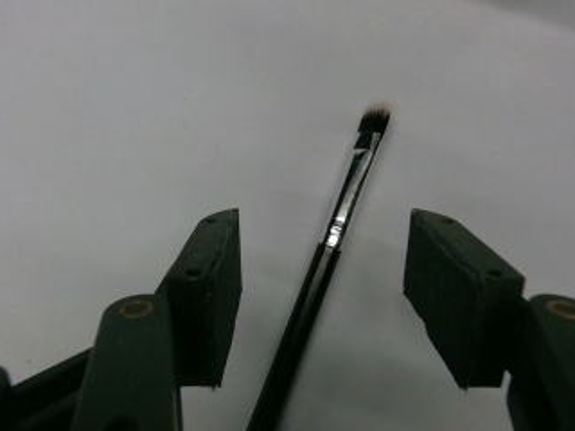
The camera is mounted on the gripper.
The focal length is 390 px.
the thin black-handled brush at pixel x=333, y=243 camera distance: 12.2 centimeters
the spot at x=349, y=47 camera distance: 13.8 centimeters
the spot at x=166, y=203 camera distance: 12.5 centimeters
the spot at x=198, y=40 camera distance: 13.9 centimeters
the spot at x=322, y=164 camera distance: 12.9 centimeters
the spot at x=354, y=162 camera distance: 12.9 centimeters
